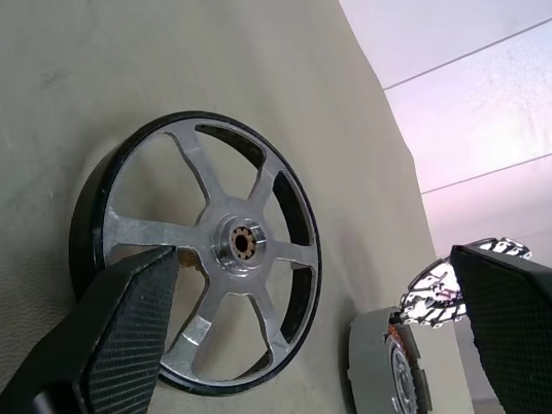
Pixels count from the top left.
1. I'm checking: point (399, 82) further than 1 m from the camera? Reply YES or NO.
NO
